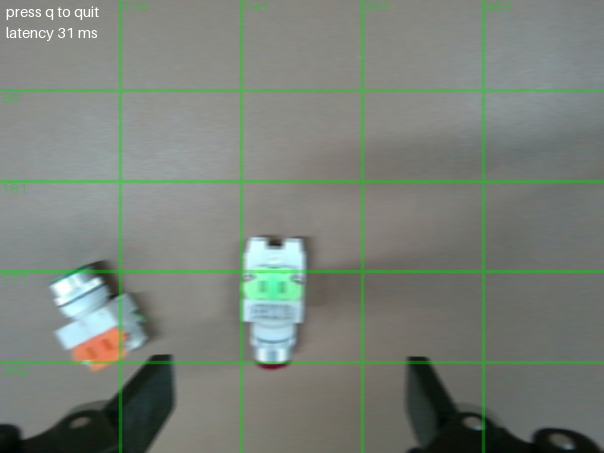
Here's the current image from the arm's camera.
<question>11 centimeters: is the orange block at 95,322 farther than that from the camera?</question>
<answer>Yes.</answer>
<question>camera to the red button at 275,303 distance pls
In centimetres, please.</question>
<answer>24.7 centimeters.</answer>
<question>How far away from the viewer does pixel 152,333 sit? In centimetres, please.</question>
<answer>28.0 centimeters.</answer>
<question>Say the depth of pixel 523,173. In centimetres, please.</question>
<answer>26.2 centimeters.</answer>
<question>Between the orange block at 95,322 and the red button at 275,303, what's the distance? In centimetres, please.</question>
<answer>11.1 centimeters.</answer>
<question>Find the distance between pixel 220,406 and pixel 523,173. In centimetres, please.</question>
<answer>27.0 centimeters.</answer>
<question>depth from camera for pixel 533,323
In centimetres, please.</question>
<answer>27.9 centimeters.</answer>
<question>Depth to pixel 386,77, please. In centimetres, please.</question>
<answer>25.2 centimeters.</answer>
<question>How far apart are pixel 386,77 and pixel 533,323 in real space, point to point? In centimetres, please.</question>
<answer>20.3 centimeters.</answer>
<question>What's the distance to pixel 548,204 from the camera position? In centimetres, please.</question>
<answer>26.5 centimeters.</answer>
